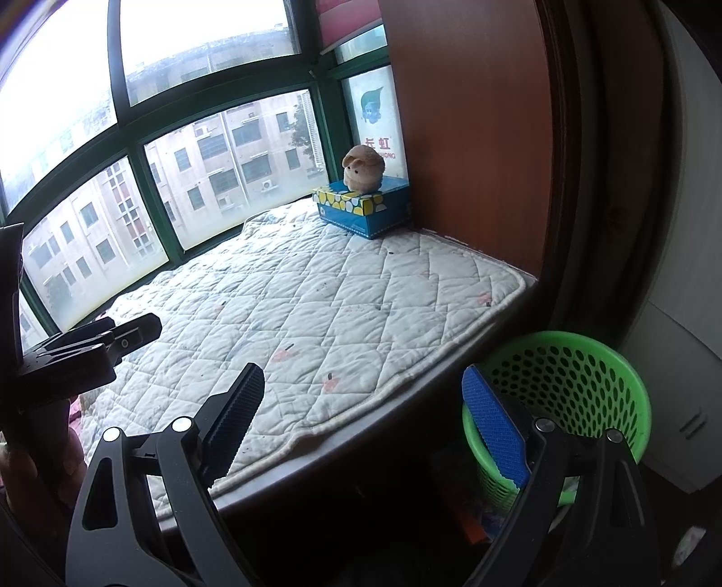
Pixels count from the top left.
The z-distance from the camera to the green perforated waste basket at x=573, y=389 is 0.343 m.
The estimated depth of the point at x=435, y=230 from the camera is 0.529 m.
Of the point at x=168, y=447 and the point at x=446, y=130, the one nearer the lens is the point at x=168, y=447.
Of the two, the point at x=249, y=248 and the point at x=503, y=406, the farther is the point at x=249, y=248.
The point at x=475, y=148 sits 0.354 m from the camera.
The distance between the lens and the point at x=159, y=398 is 0.312 m.
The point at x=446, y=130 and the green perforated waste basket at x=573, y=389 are 0.473 m apart.
